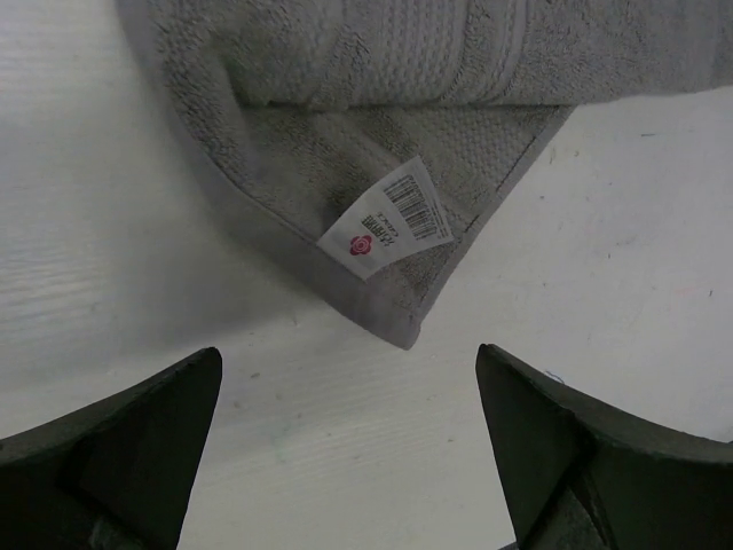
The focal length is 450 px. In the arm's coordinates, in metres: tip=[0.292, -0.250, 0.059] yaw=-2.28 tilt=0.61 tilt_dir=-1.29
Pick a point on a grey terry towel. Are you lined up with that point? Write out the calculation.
Grey terry towel: at (299, 100)
Where the gripper would land, going straight down: (313, 300)
Offset right in the picture ≈ -0.006 m
Offset up in the picture ≈ 0.079 m
Picture right, in the arm's axes = (cos(yaw), sin(yaw)) = (cos(-2.28), sin(-2.28)) = (-0.651, -0.759)
Picture up, in the arm's axes = (-sin(yaw), cos(yaw)) = (0.759, -0.651)
Move = offset right · picture right + offset up · picture up = -0.006 · (-0.651, -0.759) + 0.079 · (0.759, -0.651) = (0.064, -0.047) m
Target = tip + move = (0.292, -0.250) + (0.064, -0.047) = (0.356, -0.297) m
Length of the move = √(0.064² + (-0.047)²) = 0.079 m
Lined up (within 0.02 m)? 0.079 ≥ 0.02, so no
